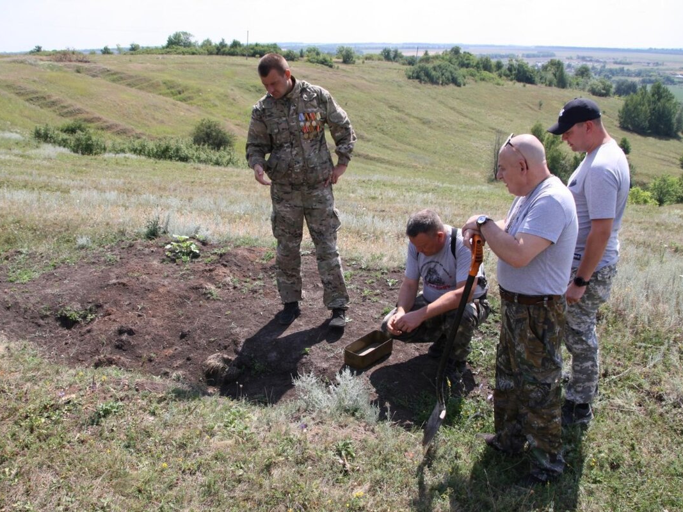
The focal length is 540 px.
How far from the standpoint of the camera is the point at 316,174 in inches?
197

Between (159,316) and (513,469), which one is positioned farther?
(159,316)

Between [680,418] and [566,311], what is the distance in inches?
50.3

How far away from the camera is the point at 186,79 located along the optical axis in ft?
214

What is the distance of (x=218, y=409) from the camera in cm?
391

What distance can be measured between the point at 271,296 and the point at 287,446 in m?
2.63

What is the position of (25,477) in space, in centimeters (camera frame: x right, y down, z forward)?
(-185, 130, 315)

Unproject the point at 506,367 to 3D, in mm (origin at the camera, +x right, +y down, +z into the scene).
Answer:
(1028, 698, 3413)

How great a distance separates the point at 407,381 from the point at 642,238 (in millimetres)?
9637

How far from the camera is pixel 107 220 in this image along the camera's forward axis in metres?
8.31

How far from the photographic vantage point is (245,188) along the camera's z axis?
56.9 ft

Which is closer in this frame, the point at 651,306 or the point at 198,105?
the point at 651,306

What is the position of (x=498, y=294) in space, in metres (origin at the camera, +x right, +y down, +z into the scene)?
(1.72, 0.42, 5.98)

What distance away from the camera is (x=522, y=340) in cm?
319

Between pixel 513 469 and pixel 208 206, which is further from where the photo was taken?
pixel 208 206

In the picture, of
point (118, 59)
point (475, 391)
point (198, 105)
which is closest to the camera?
point (475, 391)

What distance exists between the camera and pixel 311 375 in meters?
4.38

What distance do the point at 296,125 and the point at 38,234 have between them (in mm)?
4924

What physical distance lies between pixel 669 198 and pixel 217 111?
41.7 metres

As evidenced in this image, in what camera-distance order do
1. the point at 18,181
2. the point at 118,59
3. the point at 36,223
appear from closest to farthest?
the point at 36,223 < the point at 18,181 < the point at 118,59

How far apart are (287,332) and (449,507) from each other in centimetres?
249

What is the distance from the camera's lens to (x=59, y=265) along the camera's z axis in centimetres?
673

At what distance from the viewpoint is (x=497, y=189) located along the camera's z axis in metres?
31.6
